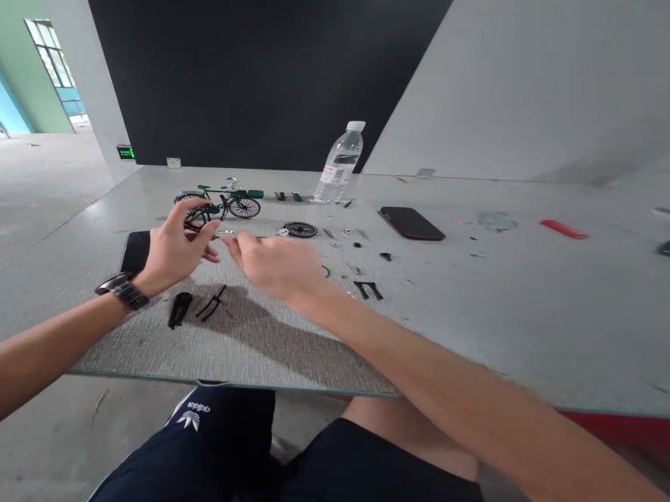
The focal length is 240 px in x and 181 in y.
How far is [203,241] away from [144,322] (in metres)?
0.152

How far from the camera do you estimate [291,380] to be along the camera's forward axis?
0.247m

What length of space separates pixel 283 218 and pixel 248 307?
0.987 ft

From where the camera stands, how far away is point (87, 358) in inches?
6.74

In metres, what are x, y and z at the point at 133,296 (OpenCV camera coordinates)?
(-0.199, 0.065, 0.189)

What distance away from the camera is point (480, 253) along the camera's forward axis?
0.596 meters

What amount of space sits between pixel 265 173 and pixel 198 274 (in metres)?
0.581

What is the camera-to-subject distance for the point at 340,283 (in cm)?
39.7

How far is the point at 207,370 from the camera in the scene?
0.217 meters

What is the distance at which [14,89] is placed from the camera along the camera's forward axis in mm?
1907

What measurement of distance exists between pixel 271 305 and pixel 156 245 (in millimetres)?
184

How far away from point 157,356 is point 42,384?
10.7 centimetres

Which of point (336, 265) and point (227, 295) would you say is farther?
point (336, 265)

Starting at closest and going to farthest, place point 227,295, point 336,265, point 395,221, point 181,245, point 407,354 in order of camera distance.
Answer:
1. point 181,245
2. point 407,354
3. point 227,295
4. point 336,265
5. point 395,221

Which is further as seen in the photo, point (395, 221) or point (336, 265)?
point (395, 221)

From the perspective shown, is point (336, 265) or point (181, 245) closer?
point (181, 245)

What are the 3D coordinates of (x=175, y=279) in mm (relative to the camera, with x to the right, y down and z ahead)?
(-171, 45, 227)

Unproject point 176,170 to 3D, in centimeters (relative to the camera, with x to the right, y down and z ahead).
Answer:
(-51.2, -37.7, 67.9)

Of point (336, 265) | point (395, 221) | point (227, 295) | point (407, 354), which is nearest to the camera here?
point (407, 354)

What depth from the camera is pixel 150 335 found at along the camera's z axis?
0.217 m

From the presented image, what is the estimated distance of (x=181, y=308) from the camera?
25.9 centimetres

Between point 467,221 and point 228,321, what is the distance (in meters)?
0.643

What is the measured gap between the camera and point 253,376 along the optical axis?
0.767 feet
